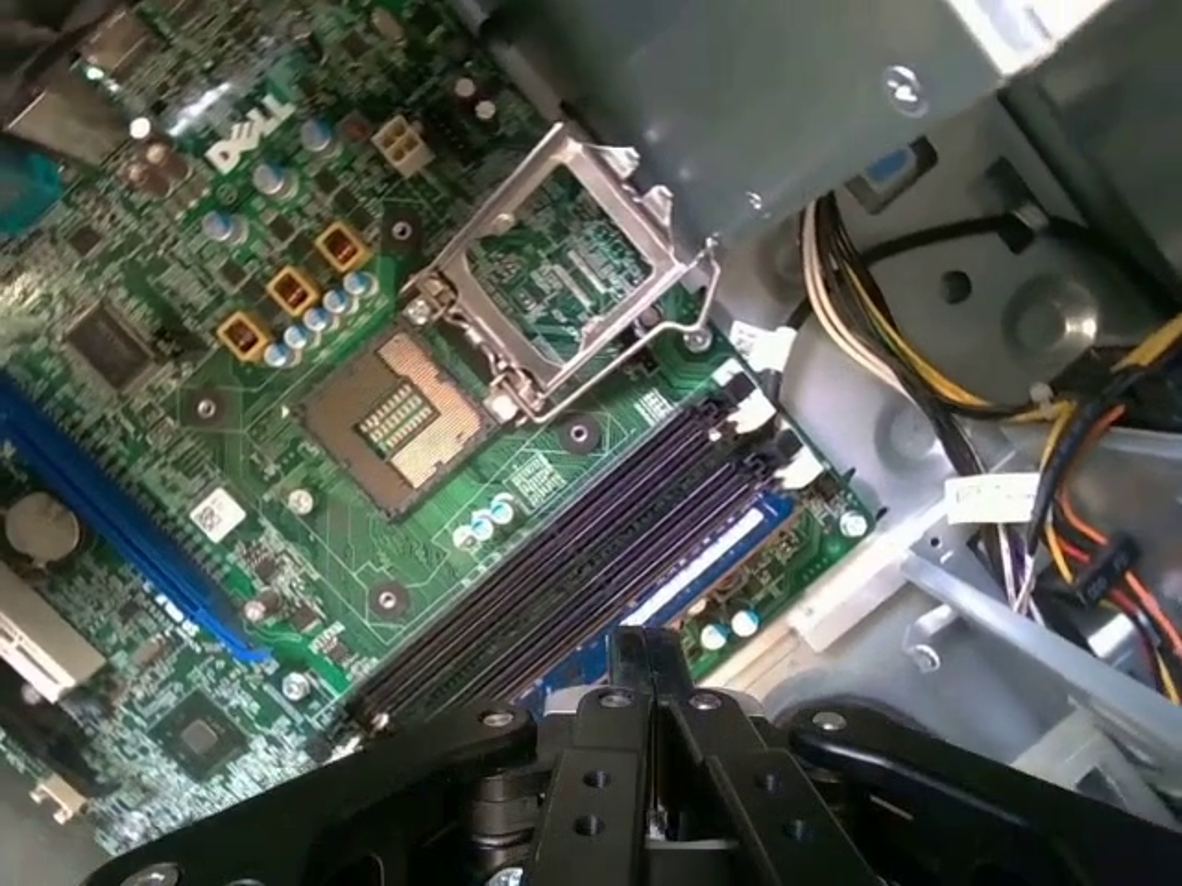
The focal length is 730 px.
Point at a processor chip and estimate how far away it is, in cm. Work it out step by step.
Position in the image: (392, 416)
Edges: (344, 365), (443, 475)
Size in pixels = √((443 − 344)² + (475 − 365)²) = 148 px
Real size ≈ 4.1 cm
Distance from the camera = focal length × real size ÷ size in pixels = 730 × 4.1 ÷ 148 = 20.2 cm
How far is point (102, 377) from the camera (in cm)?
20.3
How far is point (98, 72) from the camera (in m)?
0.191
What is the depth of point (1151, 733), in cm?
12.4
